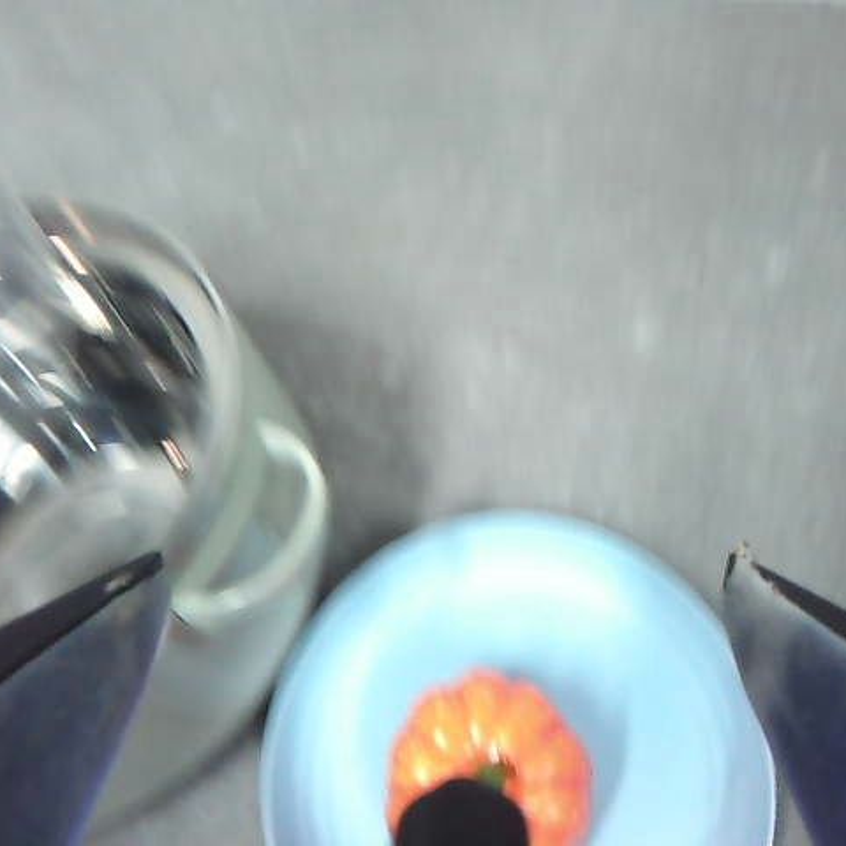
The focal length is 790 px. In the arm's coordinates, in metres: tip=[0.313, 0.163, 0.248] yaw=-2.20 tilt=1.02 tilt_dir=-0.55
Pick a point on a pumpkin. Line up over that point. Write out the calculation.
Pumpkin: at (489, 764)
Where the gripper would land: (507, 836)
Offset right in the image ≈ -0.004 m
Offset up in the image ≈ 0.013 m
Image right, in the arm's axes = (cos(yaw), sin(yaw)) = (cos(-2.20), sin(-2.20)) = (-0.589, -0.808)
Image up, in the arm's axes = (-sin(yaw), cos(yaw)) = (0.808, -0.589)
Move = offset right × image right + offset up × image up = -0.004 × (-0.589, -0.808) + 0.013 × (0.808, -0.589) = (0.013, -0.004) m
New position = tip + move = (0.313, 0.163) + (0.013, -0.004) = (0.326, 0.159) m
Distance to move = √(0.013² + (-0.004)²) = 0.014 m
Lined up before the move (within 0.02 m)? 0.014 < 0.02, so yes
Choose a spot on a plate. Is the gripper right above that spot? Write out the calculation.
Plate: at (645, 617)
Where the gripper would land: (507, 836)
Offset right in the image ≈ 0.064 m
Offset up in the image ≈ 0.082 m
Image right, in the arm's axes = (cos(yaw), sin(yaw)) = (cos(-2.20), sin(-2.20)) = (-0.589, -0.808)
Image up, in the arm's axes = (-sin(yaw), cos(yaw)) = (0.808, -0.589)
Move = offset right × image right + offset up × image up = 0.064 × (-0.589, -0.808) + 0.082 × (0.808, -0.589) = (0.029, -0.100) m
New position = tip + move = (0.313, 0.163) + (0.029, -0.100) = (0.342, 0.063) m
Distance to move = √(0.029² + (-0.100)²) = 0.104 m
Lined up (within 0.02 m)? 0.104 ≥ 0.02, so no
